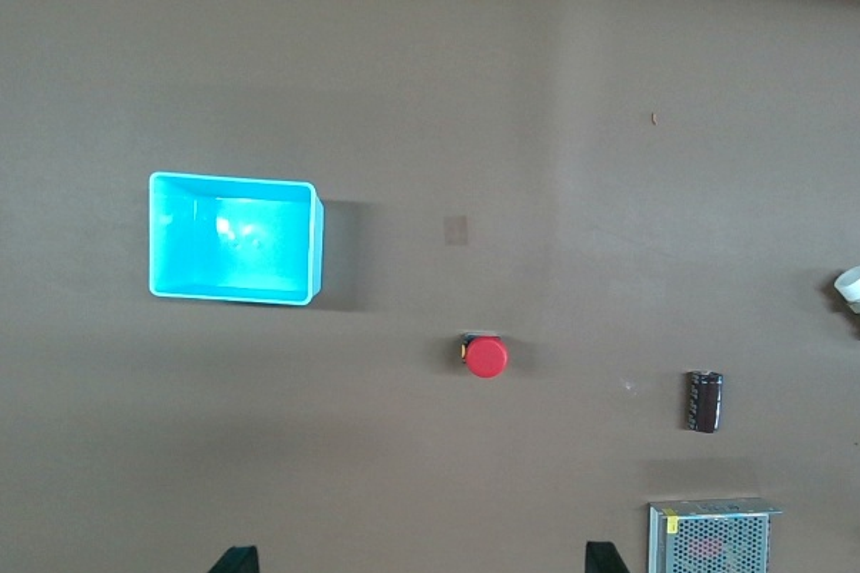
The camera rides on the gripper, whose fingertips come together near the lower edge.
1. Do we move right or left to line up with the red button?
right
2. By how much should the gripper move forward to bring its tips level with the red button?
about 35.0cm
